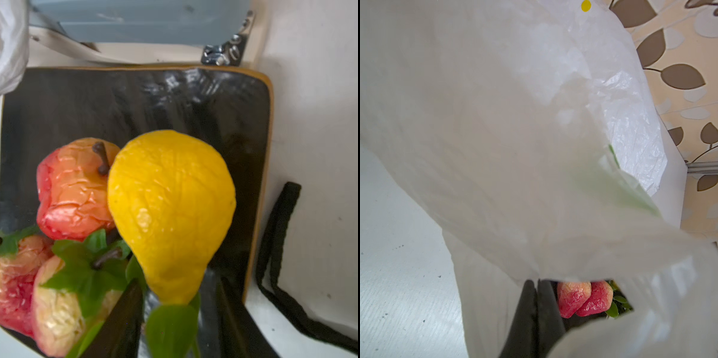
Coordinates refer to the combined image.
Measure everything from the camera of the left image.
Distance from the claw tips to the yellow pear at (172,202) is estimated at 5 cm.
